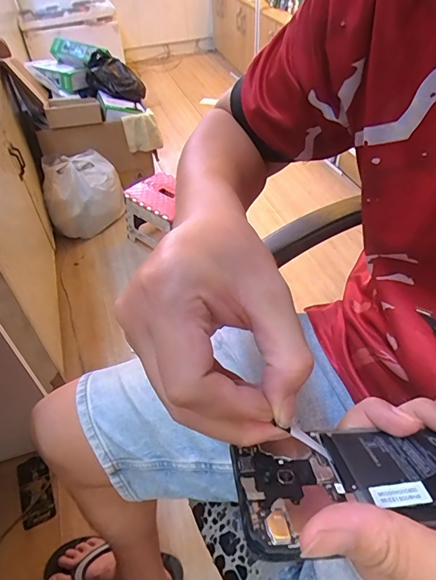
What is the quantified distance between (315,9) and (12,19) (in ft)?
8.295

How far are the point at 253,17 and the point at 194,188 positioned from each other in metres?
2.507

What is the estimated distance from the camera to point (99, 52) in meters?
1.631

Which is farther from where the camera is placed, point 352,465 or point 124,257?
point 124,257

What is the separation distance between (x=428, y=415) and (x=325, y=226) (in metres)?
0.337

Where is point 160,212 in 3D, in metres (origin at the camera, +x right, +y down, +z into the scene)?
(-0.195, -0.263, 1.346)

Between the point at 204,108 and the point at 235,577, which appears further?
the point at 204,108

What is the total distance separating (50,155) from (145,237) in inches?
19.18

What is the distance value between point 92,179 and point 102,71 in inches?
19.66

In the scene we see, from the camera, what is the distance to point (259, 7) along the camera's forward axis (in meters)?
2.199

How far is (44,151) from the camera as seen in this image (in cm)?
154.0

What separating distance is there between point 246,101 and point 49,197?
4.366ft

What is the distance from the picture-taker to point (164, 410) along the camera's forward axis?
451 mm

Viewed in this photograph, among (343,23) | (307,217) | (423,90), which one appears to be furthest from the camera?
(307,217)

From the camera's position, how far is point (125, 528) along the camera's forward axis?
23.42 inches

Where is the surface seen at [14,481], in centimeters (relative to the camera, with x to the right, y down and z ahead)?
(-48.8, 46.1, 95.7)

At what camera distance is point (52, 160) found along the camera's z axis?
5.071ft

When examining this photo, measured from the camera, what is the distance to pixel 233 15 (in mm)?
2447

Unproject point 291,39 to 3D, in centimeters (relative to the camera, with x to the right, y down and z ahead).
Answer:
(5.9, -20.3, 32.2)

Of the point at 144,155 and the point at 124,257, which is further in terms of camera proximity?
the point at 144,155

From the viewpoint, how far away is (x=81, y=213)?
1514 millimetres

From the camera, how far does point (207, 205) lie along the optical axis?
24.6cm

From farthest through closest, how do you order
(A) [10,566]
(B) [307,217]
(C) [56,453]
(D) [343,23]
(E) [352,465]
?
(A) [10,566]
(B) [307,217]
(C) [56,453]
(D) [343,23]
(E) [352,465]
